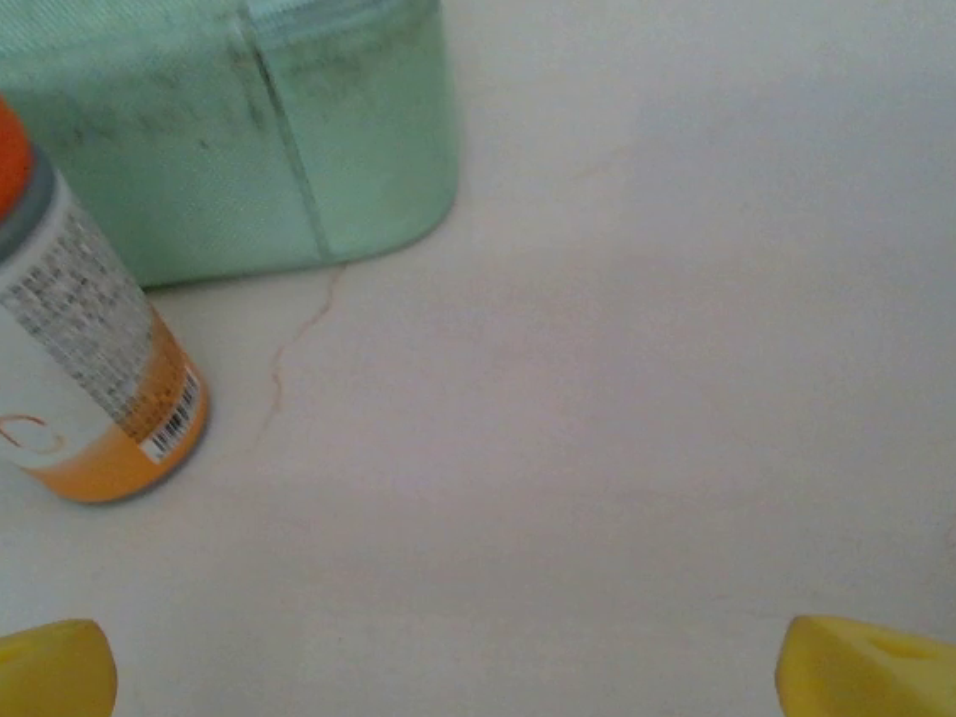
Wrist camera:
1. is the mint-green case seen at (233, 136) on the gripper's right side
no
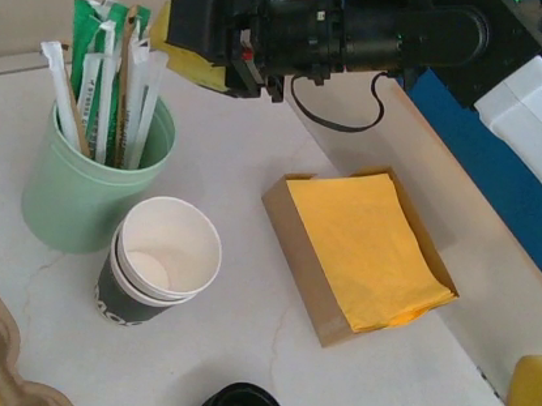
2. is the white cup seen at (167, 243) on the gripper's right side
no
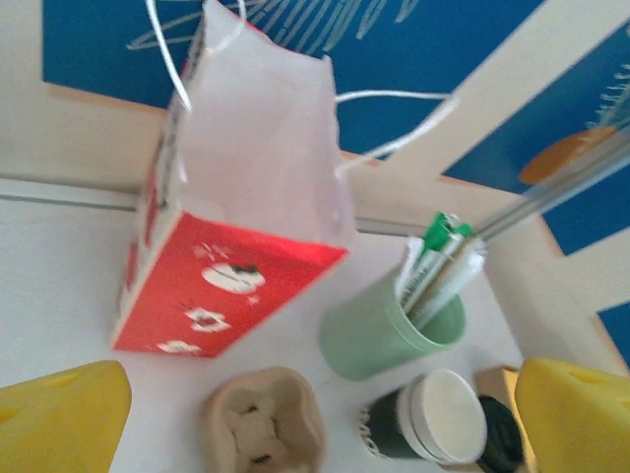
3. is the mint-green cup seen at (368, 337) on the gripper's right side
yes
